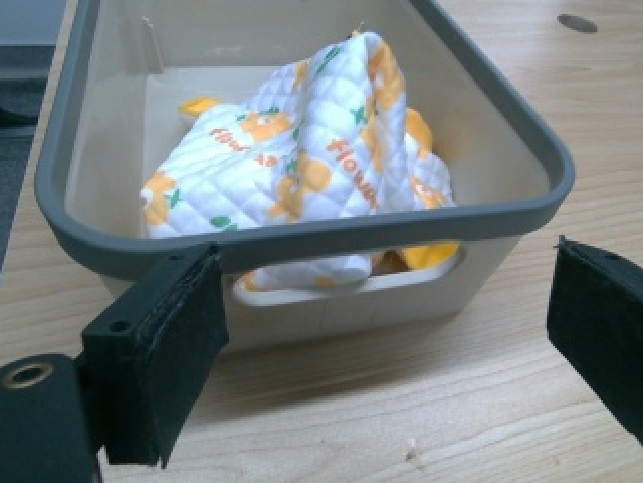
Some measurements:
How far does the camera sit from pixel <234, 206>, in m?
=> Around 0.174 m
What margin of depth does pixel <547, 27> have over pixel <95, 270>, in m?
=> Around 0.352 m
Tell me how far into the scene pixel <193, 212> sits, measured from the camera. Use m.
=> Around 0.174 m
From where the camera sits, does pixel <9, 224> lie nearer than pixel <360, 155>? Answer yes or no.
=> No
From this vantage point, how far off is pixel <589, 329>, in m?
=> Around 0.083 m
What's the distance between pixel <589, 329> and pixel <360, 155>, in m?
=> Around 0.103 m
